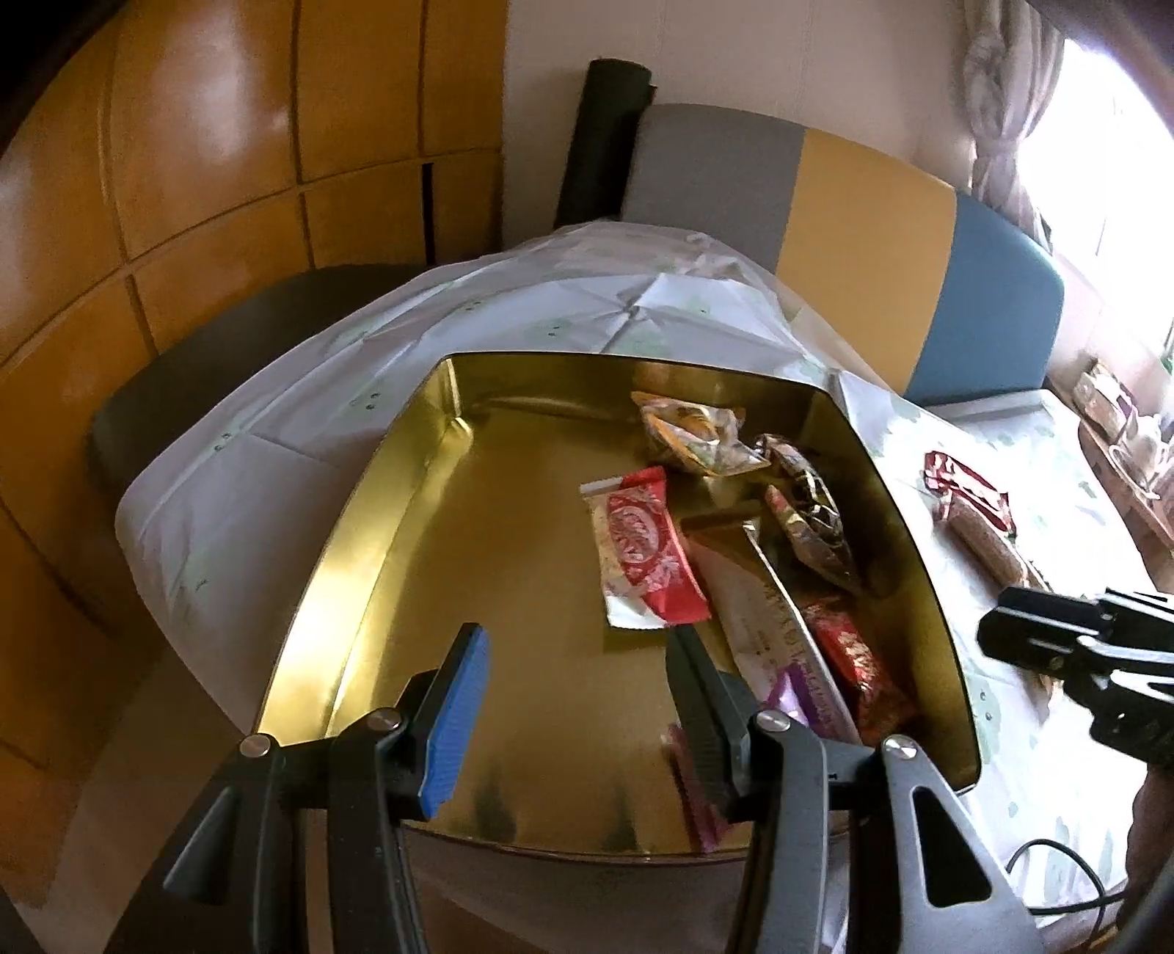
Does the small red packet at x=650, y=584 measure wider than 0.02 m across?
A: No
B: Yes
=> B: Yes
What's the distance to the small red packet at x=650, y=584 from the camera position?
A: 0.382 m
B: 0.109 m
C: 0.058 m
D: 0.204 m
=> D: 0.204 m
